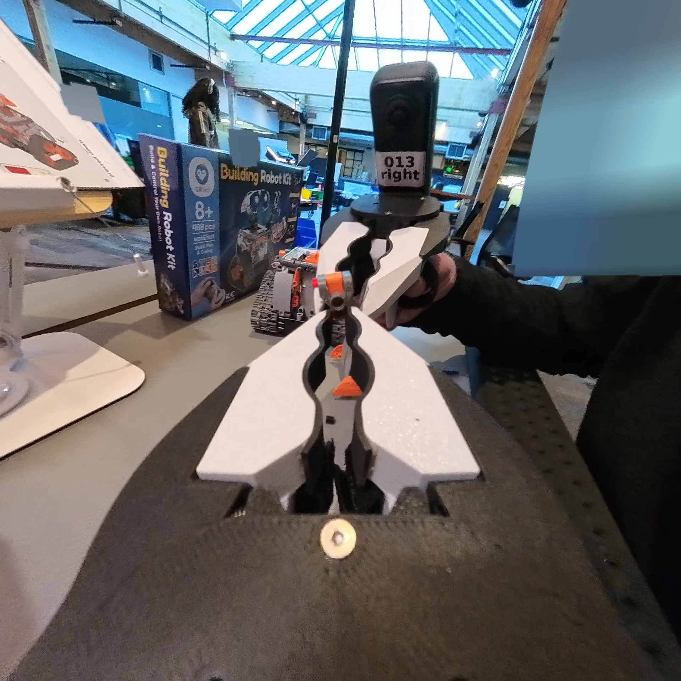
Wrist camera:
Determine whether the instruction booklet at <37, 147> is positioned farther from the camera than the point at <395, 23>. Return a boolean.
False
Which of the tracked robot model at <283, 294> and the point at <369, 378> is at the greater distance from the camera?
The tracked robot model at <283, 294>
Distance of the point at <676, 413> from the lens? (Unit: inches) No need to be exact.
8 inches
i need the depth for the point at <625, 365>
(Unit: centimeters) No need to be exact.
26 centimeters
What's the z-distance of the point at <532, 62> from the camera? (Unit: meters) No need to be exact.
2.93 meters
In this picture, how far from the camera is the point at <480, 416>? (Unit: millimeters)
77 millimeters
